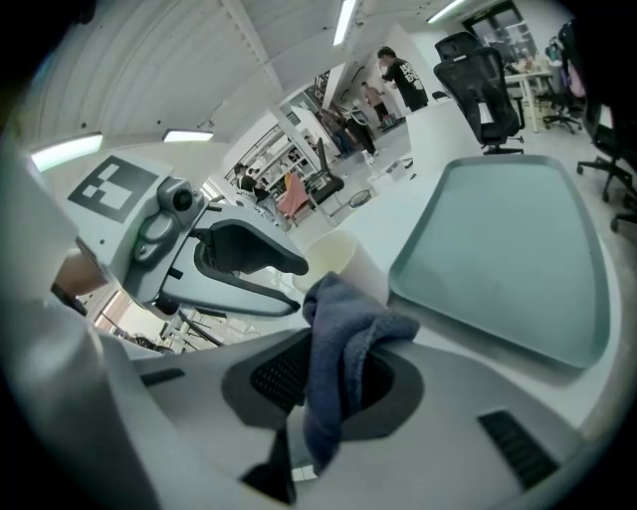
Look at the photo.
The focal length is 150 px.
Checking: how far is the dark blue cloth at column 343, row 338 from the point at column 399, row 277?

I get 0.13 m.

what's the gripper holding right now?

a dark blue cloth

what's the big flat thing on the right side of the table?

a pale green-grey tray

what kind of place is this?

it looks like a bright, open office or lab with white walls and strip lights on the ceiling.

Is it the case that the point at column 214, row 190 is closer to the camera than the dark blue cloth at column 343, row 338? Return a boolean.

False

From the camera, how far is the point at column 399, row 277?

I'd say 0.18 m.

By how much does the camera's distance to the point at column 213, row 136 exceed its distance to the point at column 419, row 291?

About 2.16 m.

